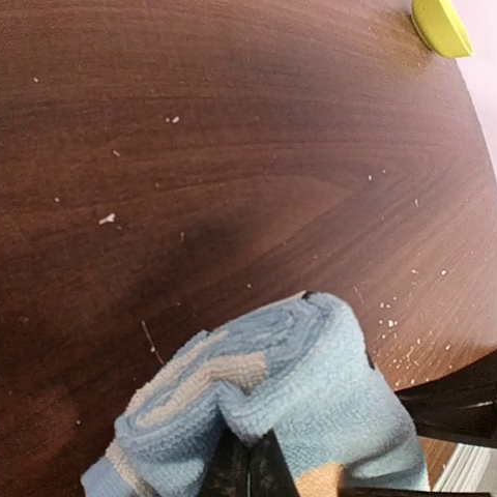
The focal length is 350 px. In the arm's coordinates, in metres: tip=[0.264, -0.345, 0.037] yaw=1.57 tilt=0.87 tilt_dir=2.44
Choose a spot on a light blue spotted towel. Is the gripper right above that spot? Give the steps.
Light blue spotted towel: pixel (285, 368)
Spot straight below the gripper: (198, 417)
Gap right in the image: about -0.003 m
Gap up in the image: about 0.024 m
Image right, in the arm's axes = (cos(yaw), sin(yaw)) = (cos(1.57), sin(1.57)) = (0.001, 1.000)
Image up, in the arm's axes = (-sin(yaw), cos(yaw)) = (-1.000, 0.001)
Move = gap right * image right + gap up * image up = -0.003 * (0.001, 1.000) + 0.024 * (-1.000, 0.001) = (-0.024, -0.003) m
Target = tip + move = (0.264, -0.345) + (-0.024, -0.003) = (0.240, -0.348) m
Length of the move = sqrt((-0.024)^2 + (-0.003)^2) = 0.024 m
Lined up (within 0.02 m)? 0.024 >= 0.02, so no
